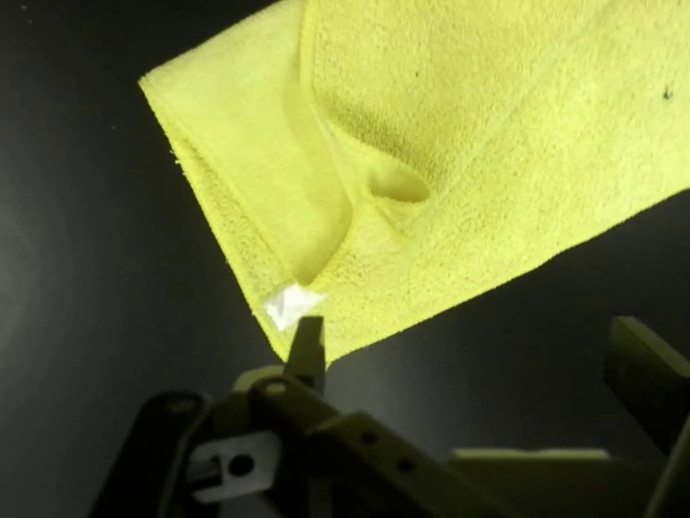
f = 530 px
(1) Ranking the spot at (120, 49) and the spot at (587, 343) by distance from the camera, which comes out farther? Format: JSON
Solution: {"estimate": "spot at (587, 343)"}
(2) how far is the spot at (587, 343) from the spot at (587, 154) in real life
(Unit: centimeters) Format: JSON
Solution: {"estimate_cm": 11.6}
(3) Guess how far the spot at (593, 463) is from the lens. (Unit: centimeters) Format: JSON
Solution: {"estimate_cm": 9.2}
